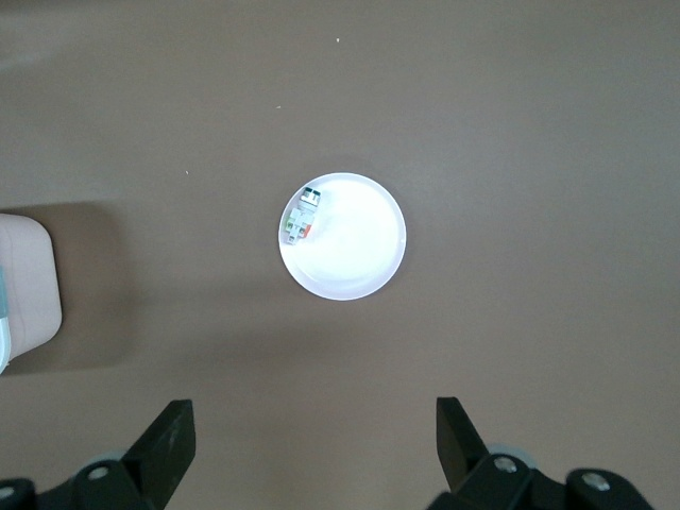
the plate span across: 18.5 cm
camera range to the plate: 61.2 cm
